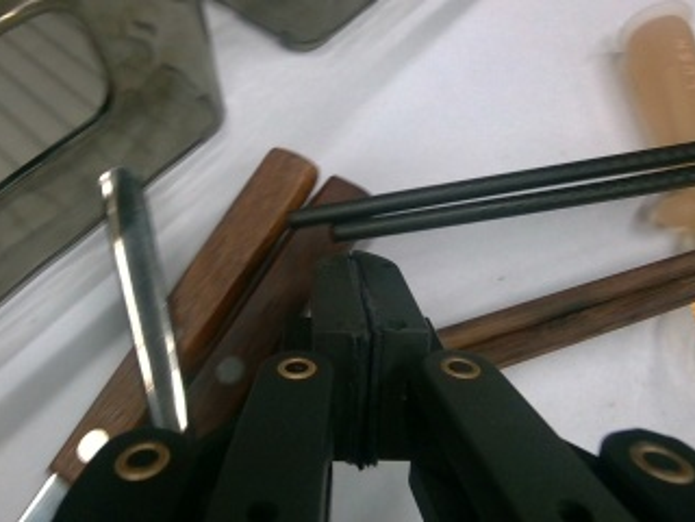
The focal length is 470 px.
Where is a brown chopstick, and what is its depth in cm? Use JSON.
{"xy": [544, 325], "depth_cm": 11.3}
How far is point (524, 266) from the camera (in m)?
0.132
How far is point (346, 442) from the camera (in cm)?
7.6
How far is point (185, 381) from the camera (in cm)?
10.7
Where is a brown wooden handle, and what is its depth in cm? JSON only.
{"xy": [226, 264], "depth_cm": 12.0}
